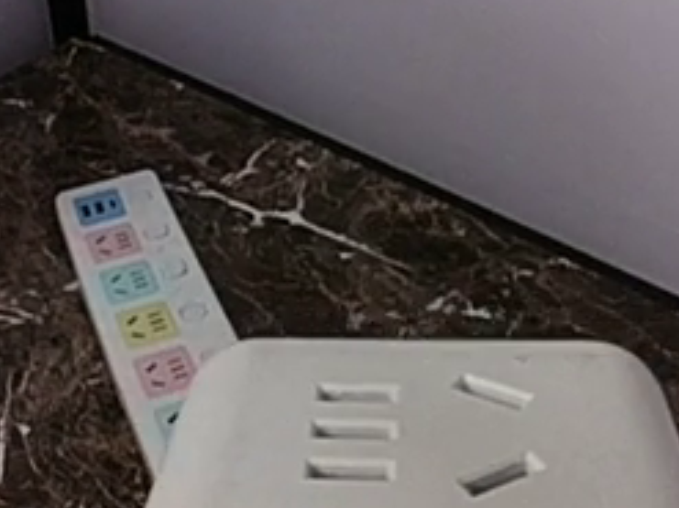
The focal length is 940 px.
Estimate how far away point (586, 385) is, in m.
0.10
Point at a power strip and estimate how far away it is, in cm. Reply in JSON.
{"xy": [160, 322], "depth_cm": 56.4}
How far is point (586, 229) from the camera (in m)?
0.71
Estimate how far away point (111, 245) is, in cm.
61.5
